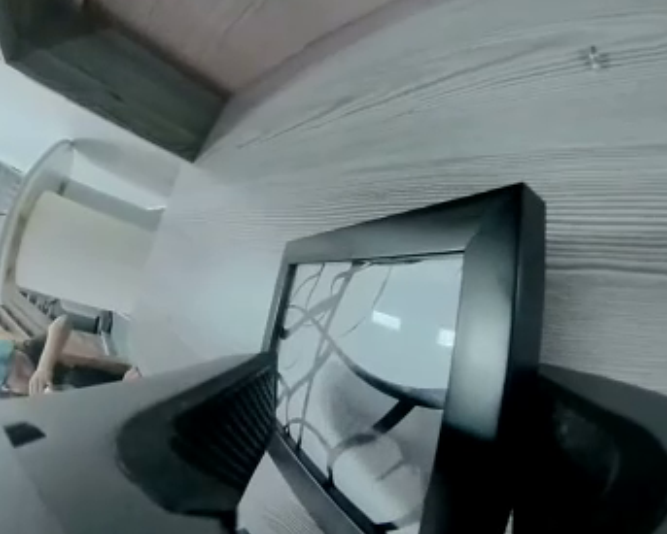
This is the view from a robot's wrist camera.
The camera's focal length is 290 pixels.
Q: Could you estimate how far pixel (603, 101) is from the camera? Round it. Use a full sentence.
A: Pixel (603, 101) is at a depth of 0.08 m.
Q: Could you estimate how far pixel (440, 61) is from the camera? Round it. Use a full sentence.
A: Pixel (440, 61) is at a depth of 0.15 m.
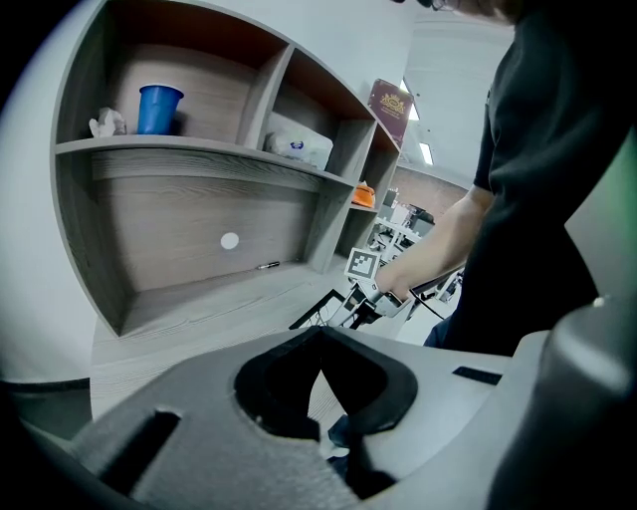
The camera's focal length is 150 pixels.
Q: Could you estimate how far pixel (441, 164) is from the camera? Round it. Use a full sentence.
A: Pixel (441, 164) is at a depth of 3.01 m.
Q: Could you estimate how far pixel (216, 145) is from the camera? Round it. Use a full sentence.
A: Pixel (216, 145) is at a depth of 0.16 m.
